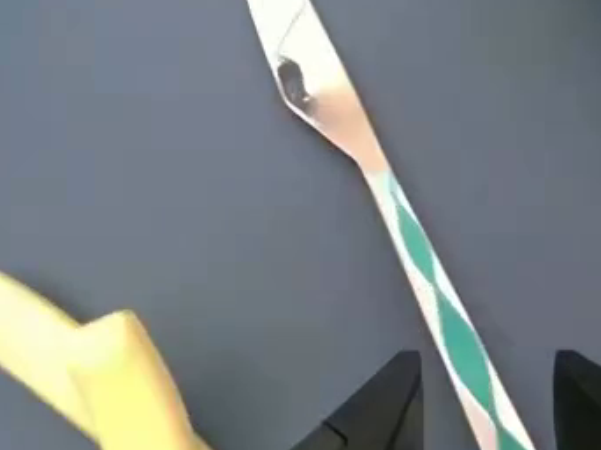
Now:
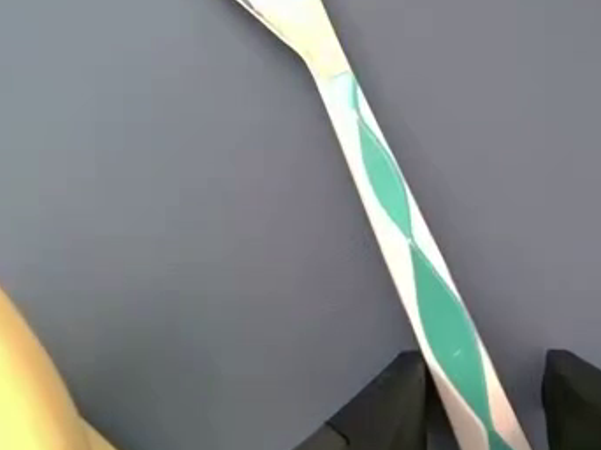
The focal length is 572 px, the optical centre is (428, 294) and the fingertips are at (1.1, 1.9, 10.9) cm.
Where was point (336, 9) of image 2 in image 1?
[378, 126]
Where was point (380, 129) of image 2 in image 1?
[409, 208]
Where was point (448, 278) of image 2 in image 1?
[463, 312]
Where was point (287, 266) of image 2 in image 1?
[345, 309]
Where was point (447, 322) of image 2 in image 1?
[462, 342]
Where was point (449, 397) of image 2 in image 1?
[466, 404]
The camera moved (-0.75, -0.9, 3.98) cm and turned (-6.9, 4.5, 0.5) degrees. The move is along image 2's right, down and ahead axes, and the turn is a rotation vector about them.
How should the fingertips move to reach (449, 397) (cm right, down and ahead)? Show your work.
Same point in image 1: (466, 404)
Lens distortion: small
Without the rotation = (466, 404) rotated by (6.9, -4.5, -0.5) degrees = (421, 334)
Shift in y = 334 - 397 = -63 px
Pixels from centre = 334 - 294 = 40 px
Depth = (focal length * move down - pixels from centre * move ahead) / shift = (572 * (-0.9) - 40 * 3.98) / (-63) = (-514.8 - 159.2) / (-63) = -674 / (-63) = 10.7 cm
Right of the camera = (x - centre x) * depth / focal length = (449 - 428) * 10.7 / 572 = 0.4 cm
Down from the camera = (y - centre y) * depth / focal length = (397 - 294) * 10.7 / 572 = 1.9 cm
Offset = (right, down, depth) - fingertips = (0.4, 1.9, 10.7) - (1.1, 1.9, 10.9) = (-0.7, 0.0, -0.2) cm
Between the fingers? yes
